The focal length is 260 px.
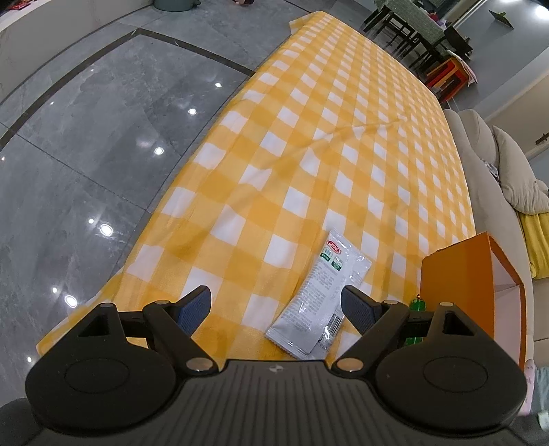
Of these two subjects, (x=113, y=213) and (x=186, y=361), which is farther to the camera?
(x=113, y=213)

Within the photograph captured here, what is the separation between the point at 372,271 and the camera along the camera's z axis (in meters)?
0.28

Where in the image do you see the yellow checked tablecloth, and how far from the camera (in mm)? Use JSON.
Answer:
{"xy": [309, 137], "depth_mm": 317}

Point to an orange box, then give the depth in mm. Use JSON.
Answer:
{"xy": [460, 295], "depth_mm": 239}

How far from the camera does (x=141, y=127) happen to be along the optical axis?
66.0cm

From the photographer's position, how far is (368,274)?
0.27 meters

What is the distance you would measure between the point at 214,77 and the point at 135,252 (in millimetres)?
925

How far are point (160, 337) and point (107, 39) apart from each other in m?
1.32

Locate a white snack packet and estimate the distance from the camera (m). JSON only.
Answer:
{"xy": [319, 295], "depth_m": 0.225}

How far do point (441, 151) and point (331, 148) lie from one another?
41.6cm

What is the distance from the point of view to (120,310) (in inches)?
6.27

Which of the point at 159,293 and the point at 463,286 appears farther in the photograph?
the point at 463,286

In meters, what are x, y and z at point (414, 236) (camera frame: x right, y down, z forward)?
(0.206, 0.012, 0.341)

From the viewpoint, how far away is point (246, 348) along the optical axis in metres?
0.19

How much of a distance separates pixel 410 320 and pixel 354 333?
0.17 meters

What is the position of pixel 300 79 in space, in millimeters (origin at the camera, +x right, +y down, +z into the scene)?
(42, -247, 370)

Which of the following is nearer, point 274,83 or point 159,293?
point 159,293

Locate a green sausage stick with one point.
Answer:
(418, 305)

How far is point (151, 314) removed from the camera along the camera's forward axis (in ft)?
0.27

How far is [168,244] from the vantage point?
0.635 ft

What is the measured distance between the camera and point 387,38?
275.5 cm
